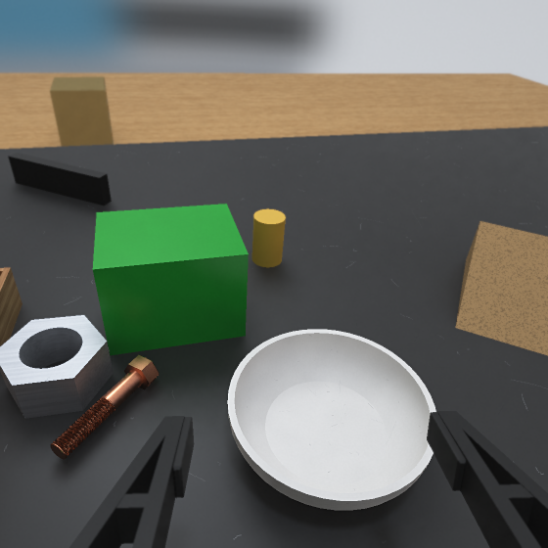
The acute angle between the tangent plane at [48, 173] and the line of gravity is 0°.
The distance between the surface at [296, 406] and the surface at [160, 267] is 8.4 cm.
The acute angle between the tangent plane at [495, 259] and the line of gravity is 69°.
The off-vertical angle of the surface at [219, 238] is 90°.
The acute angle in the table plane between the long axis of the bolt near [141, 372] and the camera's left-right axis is 62°.
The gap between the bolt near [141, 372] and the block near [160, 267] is 1.3 cm.
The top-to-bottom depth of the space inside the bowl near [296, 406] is 1.8 cm.
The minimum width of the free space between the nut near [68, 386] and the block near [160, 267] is 0.4 cm.
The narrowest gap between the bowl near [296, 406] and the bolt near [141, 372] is 3.7 cm.
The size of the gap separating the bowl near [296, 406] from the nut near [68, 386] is 5.8 cm.
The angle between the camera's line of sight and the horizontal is 35°.
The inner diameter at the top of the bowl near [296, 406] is 7.6 cm.
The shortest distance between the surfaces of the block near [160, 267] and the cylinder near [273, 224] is 2.4 cm.
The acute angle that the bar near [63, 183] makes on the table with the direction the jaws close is 23°.
